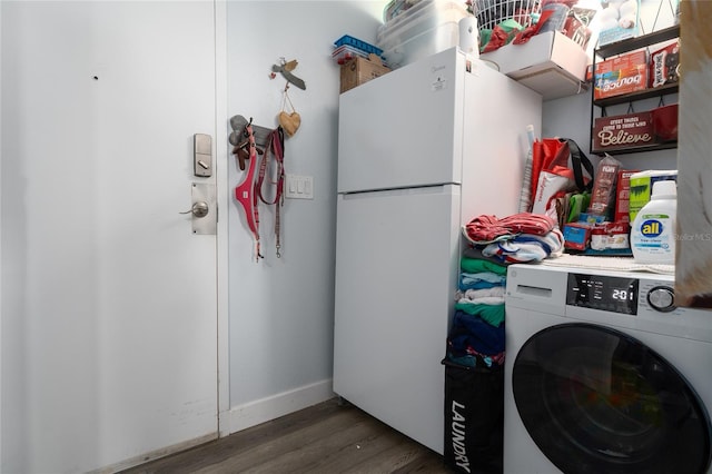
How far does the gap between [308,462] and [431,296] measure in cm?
81

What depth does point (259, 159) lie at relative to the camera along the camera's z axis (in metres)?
1.63

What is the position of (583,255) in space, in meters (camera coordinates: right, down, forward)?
(0.94, 0.08, 1.46)

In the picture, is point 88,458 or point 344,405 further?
point 344,405

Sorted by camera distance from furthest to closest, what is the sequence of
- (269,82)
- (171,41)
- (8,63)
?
(269,82) > (171,41) > (8,63)

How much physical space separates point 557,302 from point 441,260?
1.32 feet

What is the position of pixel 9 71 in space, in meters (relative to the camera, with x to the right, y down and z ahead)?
(-1.08, -0.52, 1.11)

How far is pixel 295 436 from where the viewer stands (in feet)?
5.11

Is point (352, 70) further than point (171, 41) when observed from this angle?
Yes

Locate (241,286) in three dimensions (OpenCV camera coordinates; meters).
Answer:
(-0.52, 0.22, 1.61)

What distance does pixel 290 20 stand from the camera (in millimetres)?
1715

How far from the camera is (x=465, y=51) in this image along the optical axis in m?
1.45

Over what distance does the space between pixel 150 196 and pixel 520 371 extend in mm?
1425

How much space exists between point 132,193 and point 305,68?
3.28ft

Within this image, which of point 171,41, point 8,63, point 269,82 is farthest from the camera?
point 269,82

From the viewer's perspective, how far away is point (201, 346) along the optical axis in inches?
59.1

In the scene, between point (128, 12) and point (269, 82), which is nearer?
point (128, 12)

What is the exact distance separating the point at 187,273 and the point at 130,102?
2.20 feet

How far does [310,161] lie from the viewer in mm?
1812

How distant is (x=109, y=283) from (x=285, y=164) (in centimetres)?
87

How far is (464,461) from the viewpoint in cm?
120

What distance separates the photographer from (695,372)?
0.80m

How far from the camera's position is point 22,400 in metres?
1.15
